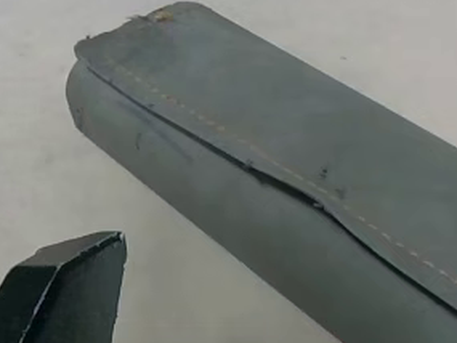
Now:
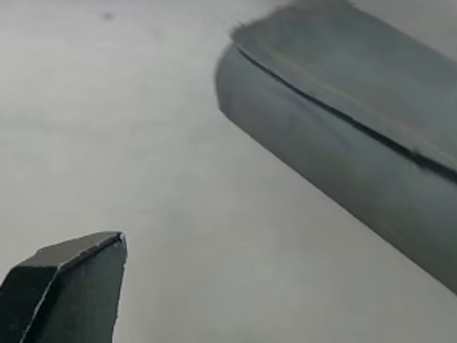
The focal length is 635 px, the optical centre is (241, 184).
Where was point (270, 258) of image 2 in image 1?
hidden
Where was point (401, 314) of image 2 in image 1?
out of view
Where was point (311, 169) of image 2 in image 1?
[164, 188]
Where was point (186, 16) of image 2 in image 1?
[58, 30]
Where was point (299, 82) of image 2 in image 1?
[139, 94]
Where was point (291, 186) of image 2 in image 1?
[145, 207]
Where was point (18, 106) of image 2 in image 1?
out of view
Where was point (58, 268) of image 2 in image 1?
on the gripper
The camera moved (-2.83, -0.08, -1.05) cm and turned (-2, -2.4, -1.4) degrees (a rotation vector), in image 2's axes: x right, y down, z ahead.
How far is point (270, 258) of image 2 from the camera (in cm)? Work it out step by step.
In image 1: hidden, so can't triangulate
Depth by eye ≈ 14.3 cm
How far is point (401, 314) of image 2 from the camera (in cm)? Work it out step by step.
In image 1: out of view, so can't triangulate
Depth by eye ≈ 13.4 cm
